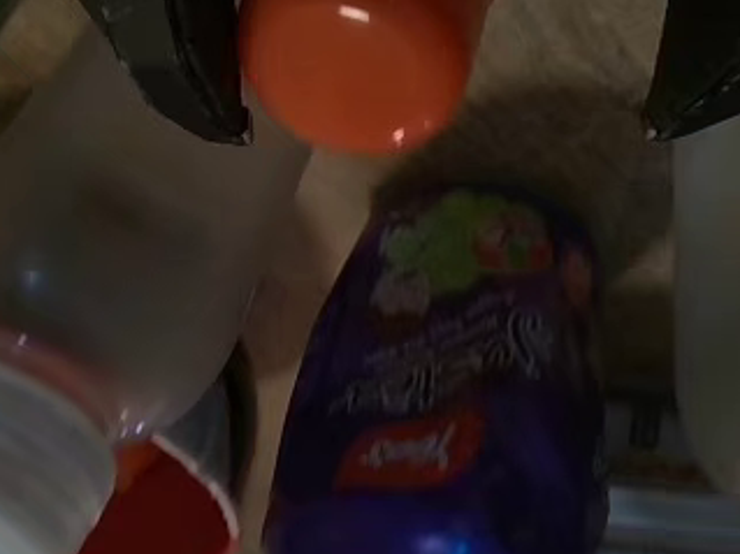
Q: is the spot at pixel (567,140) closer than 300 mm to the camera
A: Yes
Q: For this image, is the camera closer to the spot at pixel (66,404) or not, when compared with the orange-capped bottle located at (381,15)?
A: No
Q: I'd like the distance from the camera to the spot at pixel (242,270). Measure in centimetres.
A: Estimated at 15.8 cm.
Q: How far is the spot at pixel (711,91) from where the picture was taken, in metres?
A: I'd say 0.095 m.
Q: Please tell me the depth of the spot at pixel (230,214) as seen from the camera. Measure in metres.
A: It's roughly 0.158 m from the lens.
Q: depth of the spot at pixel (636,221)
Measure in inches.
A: It's about 8.5 in away.
